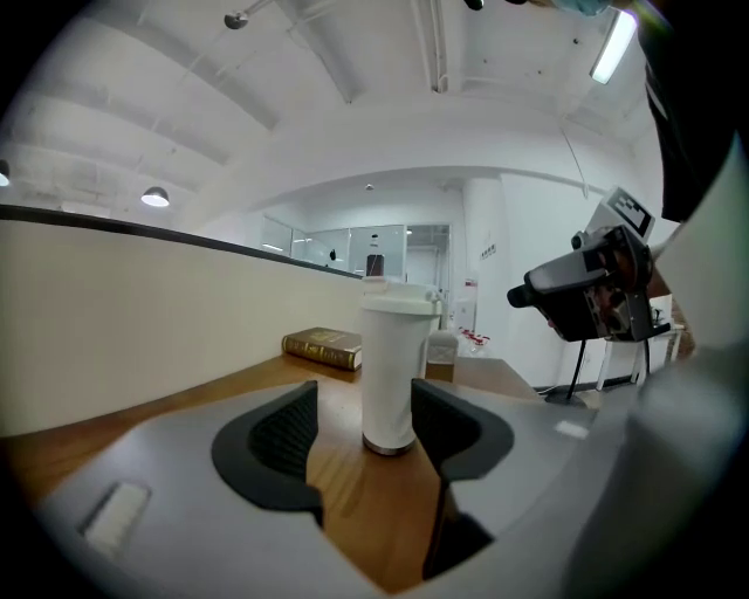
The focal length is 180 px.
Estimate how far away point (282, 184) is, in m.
2.00
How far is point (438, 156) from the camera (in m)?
1.41
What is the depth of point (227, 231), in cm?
256.6
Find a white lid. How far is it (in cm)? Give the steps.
Location: (383, 296)
Endpoints: (364, 292), (439, 301)
Size in the image = sqrt((439 - 364)^2 + (301 - 292)^2) = 76 px
Real size: about 6.8 cm
Distance = focal length * real size / size in the image = 180 * 6.8 / 76 = 16.1 cm
